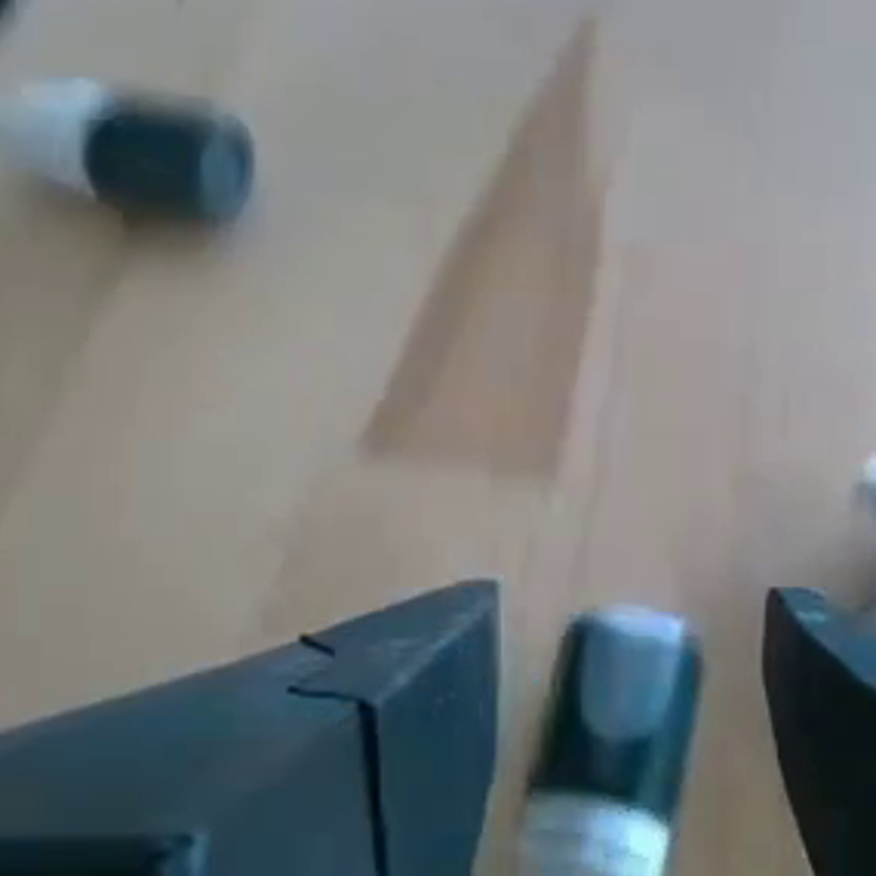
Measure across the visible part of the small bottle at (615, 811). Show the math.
True size ≈ 1.7 cm
Edge pixels: (530, 795), (672, 822)
Apparent size = √((672 - 530)² + (822 - 795)²) = 145 px
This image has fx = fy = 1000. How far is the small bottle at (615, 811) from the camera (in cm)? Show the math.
Distance from the camera = focal length · true size / apparent size = 1000 · 1.7 / 145 = 11.7 cm
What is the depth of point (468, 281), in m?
0.18
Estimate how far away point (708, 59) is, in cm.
21.6
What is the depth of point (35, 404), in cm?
16.3
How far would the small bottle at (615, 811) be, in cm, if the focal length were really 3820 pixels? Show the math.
Distance from the camera = focal length · true size / apparent size = 3820 · 1.7 / 145 = 44.8 cm
